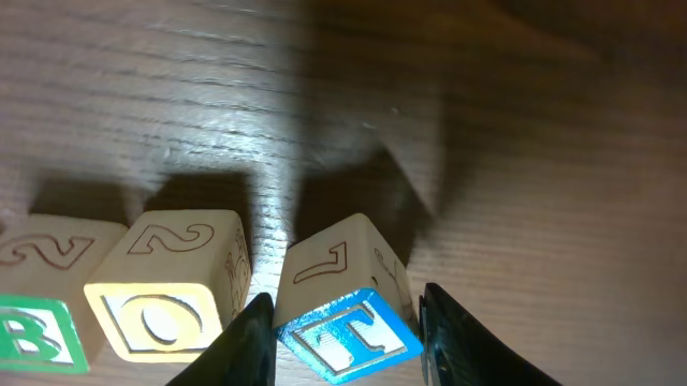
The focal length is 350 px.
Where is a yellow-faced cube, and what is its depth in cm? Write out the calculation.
Pixel: (165, 288)
Edge pixels: (85, 286), (247, 286)
Size in pixels = 247 - 85 = 162 px
True size ≈ 4.1 cm
Distance = focal length · true size / size in pixels = 350 · 4.1 / 162 = 8.9 cm
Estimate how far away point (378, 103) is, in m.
0.09
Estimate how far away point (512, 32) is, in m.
0.08
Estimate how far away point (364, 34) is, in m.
0.08
